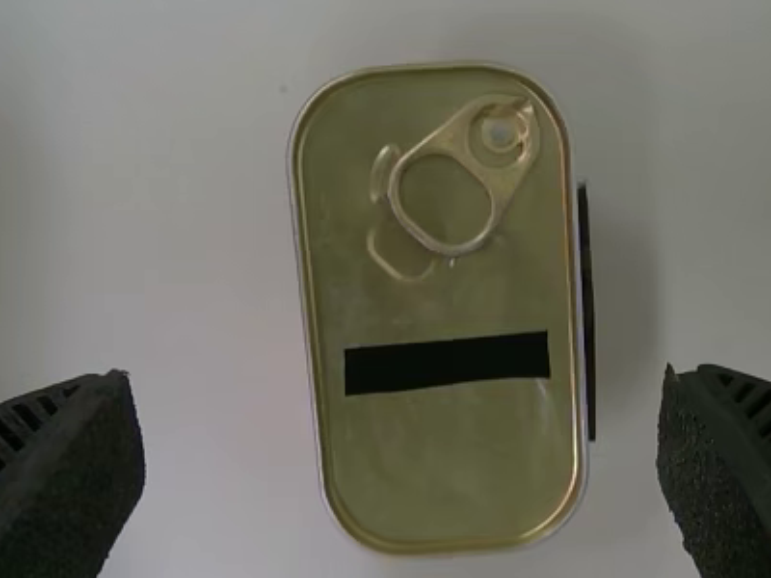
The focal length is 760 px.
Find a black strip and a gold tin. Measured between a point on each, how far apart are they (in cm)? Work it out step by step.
Black strip: at (403, 367), depth ≈ 15.9 cm
Gold tin: at (428, 170), depth ≈ 15.3 cm
Offset across the image ≈ 4.0 cm
Depth offset = 15.9 − 15.3 = 0.6 cm
Distance = √(offset across the image² + depth offset²) = √(4.0² + 0.6²) = 4.0 cm
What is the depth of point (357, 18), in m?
0.189
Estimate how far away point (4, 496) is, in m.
0.082
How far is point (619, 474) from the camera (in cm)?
21.3
